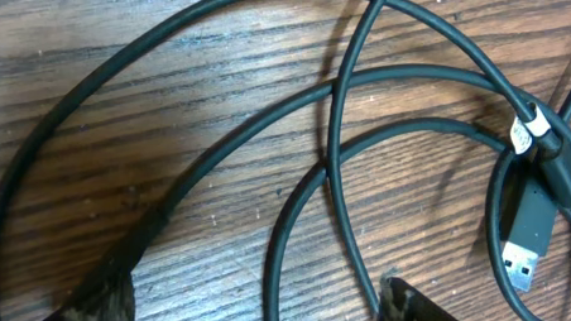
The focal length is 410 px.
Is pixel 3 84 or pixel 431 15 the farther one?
pixel 431 15

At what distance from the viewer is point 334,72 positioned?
0.120 meters

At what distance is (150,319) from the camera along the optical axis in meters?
0.113

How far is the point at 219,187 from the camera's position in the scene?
0.374ft

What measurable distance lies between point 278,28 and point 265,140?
3.1 centimetres

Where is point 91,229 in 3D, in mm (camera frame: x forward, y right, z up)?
(104, -50, -18)

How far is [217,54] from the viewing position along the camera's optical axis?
4.27 inches

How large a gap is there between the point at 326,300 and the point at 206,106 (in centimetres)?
7.1

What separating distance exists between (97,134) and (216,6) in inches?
1.73

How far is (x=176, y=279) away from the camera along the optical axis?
4.48 inches

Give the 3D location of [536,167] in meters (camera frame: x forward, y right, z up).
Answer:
(0.137, 0.081, -0.002)

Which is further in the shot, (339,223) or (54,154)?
(339,223)

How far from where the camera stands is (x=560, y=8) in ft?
0.477

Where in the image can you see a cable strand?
(272, 269)

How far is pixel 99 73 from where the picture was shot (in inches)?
3.83

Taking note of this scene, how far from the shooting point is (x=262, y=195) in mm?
119

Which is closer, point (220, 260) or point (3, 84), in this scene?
point (3, 84)
